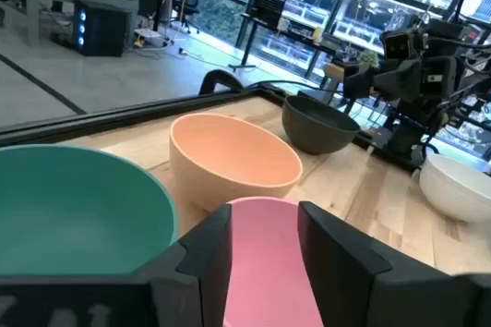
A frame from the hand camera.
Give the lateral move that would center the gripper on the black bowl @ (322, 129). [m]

0.135 right

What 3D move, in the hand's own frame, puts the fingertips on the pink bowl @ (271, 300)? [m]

0.020 right, then 0.146 down, then 0.107 forward

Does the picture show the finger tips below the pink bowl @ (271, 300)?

no

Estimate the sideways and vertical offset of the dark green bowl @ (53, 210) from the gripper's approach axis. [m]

0.158 left, then 0.062 down

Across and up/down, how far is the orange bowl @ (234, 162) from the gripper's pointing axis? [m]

0.013 left, then 0.078 down

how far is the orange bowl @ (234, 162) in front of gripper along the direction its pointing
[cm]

27.6

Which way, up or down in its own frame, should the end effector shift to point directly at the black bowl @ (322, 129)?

down

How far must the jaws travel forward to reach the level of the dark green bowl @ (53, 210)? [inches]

4.6

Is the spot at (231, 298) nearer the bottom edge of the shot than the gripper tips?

yes

